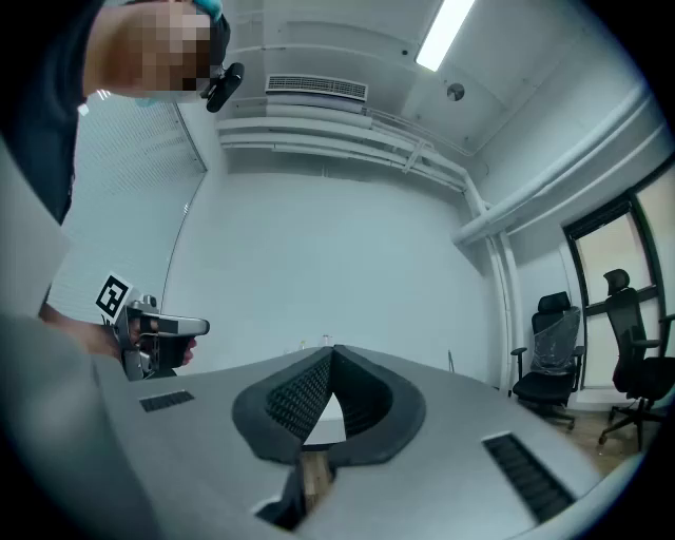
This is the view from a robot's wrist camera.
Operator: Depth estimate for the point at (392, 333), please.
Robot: 1.29 meters.
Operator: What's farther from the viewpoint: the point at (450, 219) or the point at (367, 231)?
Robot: The point at (450, 219).
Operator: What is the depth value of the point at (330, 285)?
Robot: 1.32 meters.
